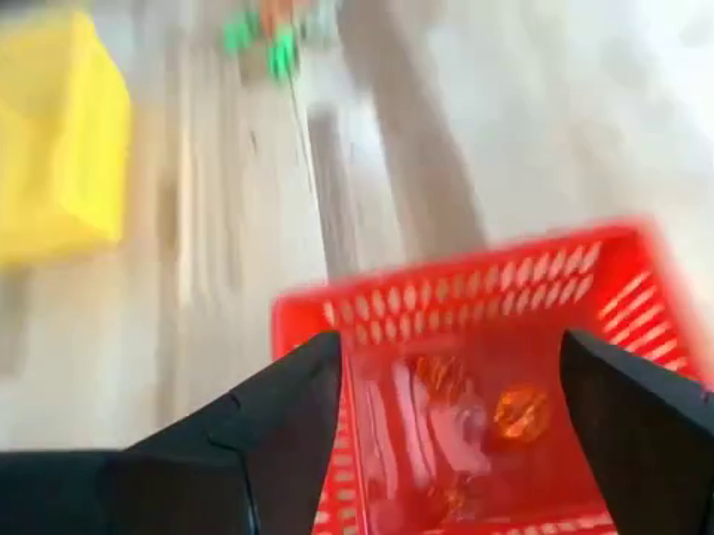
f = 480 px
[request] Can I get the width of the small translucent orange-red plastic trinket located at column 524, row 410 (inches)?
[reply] 1.0 inches
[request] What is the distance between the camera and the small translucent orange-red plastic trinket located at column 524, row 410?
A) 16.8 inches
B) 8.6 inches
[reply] B) 8.6 inches
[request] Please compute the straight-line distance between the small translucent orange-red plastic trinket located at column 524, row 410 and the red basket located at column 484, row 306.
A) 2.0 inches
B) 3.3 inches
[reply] A) 2.0 inches
